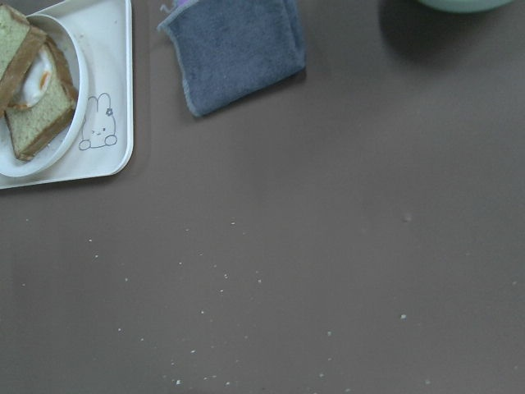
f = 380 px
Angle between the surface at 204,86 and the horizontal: 7°
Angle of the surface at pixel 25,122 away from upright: 89°
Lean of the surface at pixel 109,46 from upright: 89°
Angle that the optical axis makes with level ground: 65°
